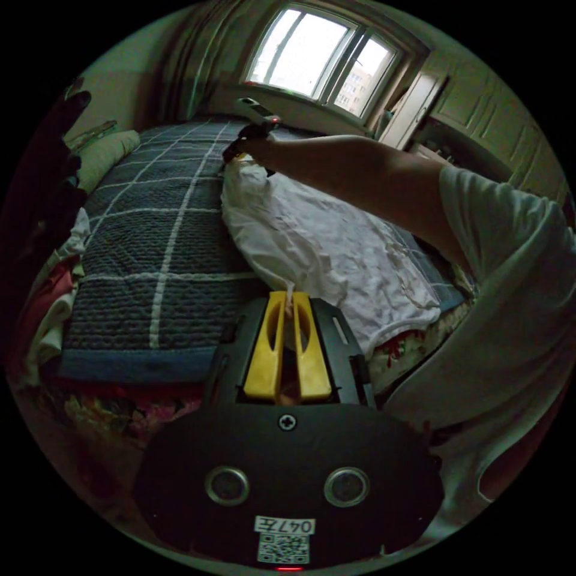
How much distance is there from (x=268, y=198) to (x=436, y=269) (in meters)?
0.770

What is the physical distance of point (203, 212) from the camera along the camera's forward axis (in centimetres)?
29.9

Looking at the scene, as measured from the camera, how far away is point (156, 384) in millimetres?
136

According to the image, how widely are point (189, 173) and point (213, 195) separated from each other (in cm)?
16.0

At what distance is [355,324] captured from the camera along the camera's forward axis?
0.884 feet

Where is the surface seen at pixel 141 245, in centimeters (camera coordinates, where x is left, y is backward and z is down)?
(24.8, -21.1, -7.9)

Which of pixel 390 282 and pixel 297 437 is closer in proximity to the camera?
pixel 297 437

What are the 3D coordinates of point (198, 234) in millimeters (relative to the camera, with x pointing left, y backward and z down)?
(161, -264, -103)

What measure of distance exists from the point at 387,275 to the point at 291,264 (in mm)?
286

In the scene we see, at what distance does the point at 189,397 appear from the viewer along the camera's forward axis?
0.492 feet

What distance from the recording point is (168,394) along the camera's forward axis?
0.461 feet

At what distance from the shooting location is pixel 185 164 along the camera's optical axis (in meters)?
0.386

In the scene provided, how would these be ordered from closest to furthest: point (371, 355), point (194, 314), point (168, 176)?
1. point (194, 314)
2. point (371, 355)
3. point (168, 176)

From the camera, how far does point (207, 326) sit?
0.193 meters

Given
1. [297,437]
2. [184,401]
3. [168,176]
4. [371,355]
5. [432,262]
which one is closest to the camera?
[297,437]

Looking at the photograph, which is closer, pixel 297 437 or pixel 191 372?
pixel 297 437

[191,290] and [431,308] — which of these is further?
[431,308]

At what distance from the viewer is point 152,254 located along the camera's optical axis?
21.2 centimetres

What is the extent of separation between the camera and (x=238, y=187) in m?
0.356

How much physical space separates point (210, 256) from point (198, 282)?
0.053m

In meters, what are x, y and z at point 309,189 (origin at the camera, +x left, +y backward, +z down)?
(-0.061, -0.476, -0.326)

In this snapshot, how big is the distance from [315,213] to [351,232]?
0.372 ft

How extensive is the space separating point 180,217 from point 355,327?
382 mm
